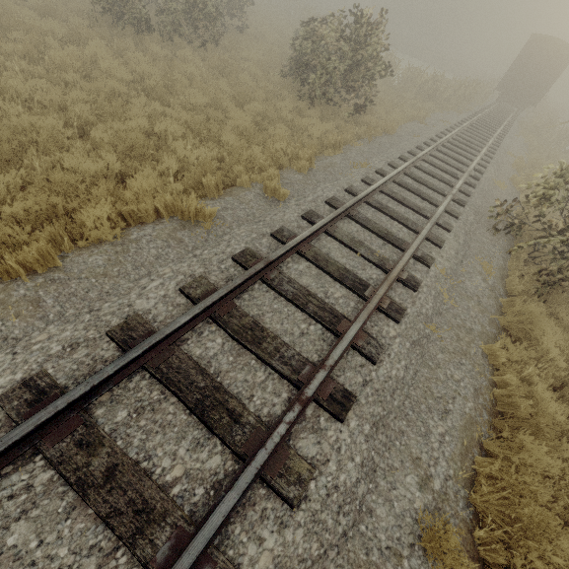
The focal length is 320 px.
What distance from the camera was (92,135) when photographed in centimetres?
649

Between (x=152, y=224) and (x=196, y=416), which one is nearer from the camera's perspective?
(x=196, y=416)

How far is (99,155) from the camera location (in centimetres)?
606

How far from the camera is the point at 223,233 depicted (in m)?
5.29

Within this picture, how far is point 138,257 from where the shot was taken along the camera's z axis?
14.3 ft

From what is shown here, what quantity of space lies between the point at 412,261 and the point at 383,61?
387 inches

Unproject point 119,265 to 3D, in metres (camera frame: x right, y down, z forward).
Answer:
(-2.19, -0.24, 4.17)

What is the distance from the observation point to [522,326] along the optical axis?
19.4 feet

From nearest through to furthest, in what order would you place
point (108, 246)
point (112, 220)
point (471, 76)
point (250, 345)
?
point (250, 345) < point (108, 246) < point (112, 220) < point (471, 76)

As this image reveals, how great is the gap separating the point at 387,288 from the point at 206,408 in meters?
3.23

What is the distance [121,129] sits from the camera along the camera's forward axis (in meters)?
7.06

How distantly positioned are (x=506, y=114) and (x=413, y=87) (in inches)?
405

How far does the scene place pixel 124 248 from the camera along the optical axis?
4416 mm

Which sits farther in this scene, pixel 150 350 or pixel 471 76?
pixel 471 76

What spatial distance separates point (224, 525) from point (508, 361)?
5325 mm

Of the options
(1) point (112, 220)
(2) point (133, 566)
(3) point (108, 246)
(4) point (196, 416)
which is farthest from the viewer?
(1) point (112, 220)

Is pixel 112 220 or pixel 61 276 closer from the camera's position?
pixel 61 276

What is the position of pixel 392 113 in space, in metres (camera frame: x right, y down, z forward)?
(5.25, -8.27, 15.74)

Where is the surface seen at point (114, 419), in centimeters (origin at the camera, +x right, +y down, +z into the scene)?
(-152, 121, 276)

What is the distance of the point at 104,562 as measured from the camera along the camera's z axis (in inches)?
83.4

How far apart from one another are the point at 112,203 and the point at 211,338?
305cm

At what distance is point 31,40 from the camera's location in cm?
873

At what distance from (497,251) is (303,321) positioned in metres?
6.65
